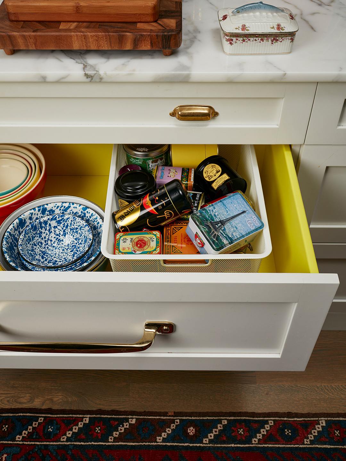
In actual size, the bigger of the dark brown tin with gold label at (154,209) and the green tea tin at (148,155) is the dark brown tin with gold label.
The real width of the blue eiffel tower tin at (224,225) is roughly 9.2 cm.
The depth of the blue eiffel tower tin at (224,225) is 90.8 cm.
